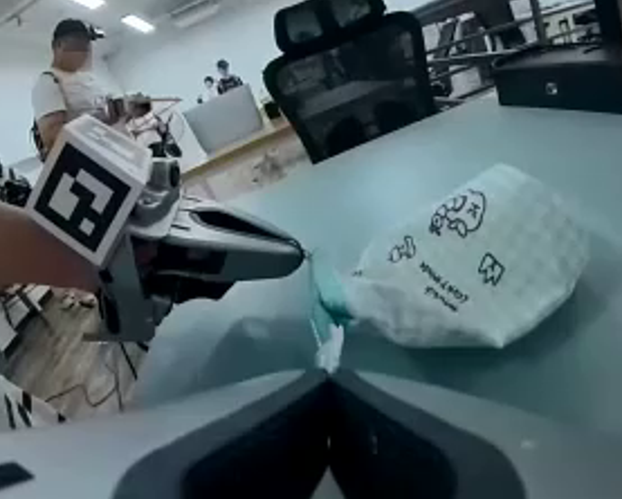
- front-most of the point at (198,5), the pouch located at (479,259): The pouch located at (479,259).
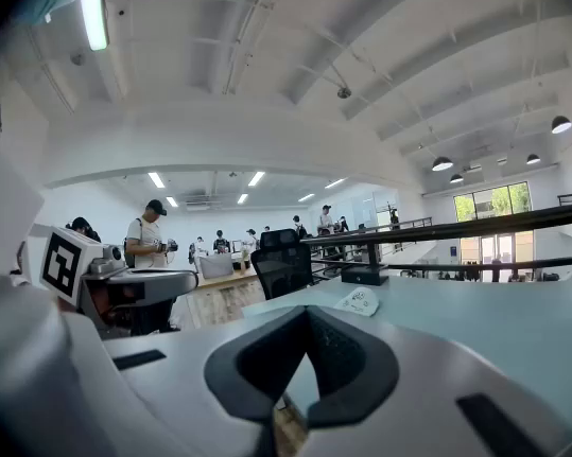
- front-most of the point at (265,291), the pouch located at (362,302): The pouch located at (362,302).
